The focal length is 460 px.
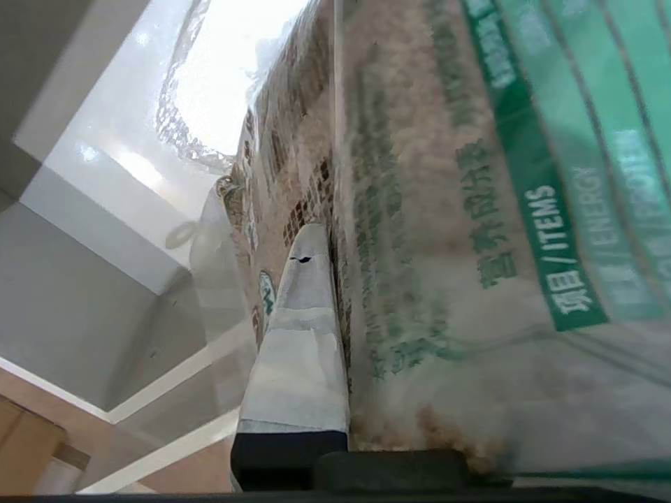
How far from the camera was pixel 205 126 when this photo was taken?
36.2 centimetres

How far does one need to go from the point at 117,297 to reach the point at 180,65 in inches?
10.33

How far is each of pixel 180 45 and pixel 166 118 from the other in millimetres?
66

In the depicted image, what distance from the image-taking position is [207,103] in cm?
35.2

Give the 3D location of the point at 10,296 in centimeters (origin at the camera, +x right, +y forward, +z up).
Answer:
(-29.5, 39.1, -4.1)

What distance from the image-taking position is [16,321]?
0.382m

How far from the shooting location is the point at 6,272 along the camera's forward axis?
399 mm

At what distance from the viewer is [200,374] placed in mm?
339

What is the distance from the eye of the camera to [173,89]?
0.360 metres

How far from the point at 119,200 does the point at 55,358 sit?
0.533ft

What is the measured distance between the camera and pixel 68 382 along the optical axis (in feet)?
1.275

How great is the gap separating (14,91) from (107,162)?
94 mm

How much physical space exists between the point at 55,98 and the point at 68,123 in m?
0.023

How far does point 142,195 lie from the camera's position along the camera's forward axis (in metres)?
0.443

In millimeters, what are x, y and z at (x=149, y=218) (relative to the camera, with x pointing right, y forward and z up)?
(-192, 459, 34)

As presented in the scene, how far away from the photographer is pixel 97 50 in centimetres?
35.9

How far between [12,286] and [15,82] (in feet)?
0.594

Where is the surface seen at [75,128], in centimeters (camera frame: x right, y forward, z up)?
(-23.7, 40.1, 11.2)
